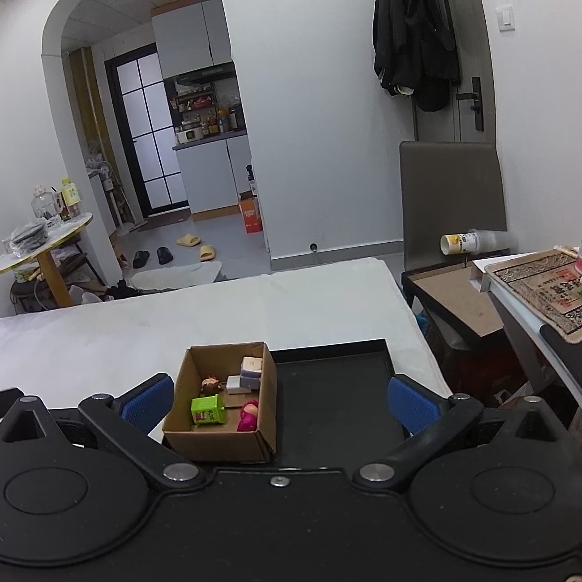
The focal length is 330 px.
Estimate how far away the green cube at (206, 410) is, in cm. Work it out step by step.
Real size ≈ 6.1 cm
Opposite edges: (190, 413), (225, 408)
Size in the image = √((225 - 190)² + (413 - 408)²) = 35 px
Depth = focal length · real size / size in the image = 330 · 6.1 / 35 = 57.5 cm
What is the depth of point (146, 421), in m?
0.101
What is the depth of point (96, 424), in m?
0.069
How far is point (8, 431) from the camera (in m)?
0.060
